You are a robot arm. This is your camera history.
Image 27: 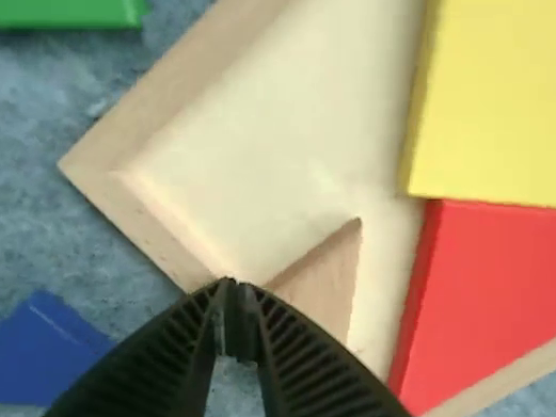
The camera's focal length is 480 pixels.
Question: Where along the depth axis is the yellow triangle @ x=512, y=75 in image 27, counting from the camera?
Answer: Looks like 9.9 cm.

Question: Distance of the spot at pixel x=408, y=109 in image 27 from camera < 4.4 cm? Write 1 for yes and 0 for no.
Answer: 0

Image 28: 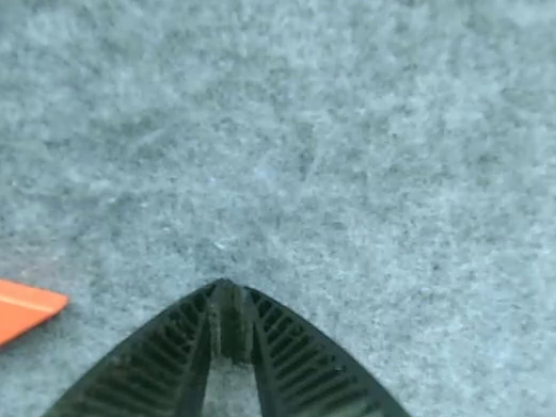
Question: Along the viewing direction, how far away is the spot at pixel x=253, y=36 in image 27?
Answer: Estimated at 9.7 cm.

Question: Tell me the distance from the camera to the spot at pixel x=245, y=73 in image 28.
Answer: 10.7 cm from the camera.

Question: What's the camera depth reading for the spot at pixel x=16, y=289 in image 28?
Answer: Roughly 11.1 cm.

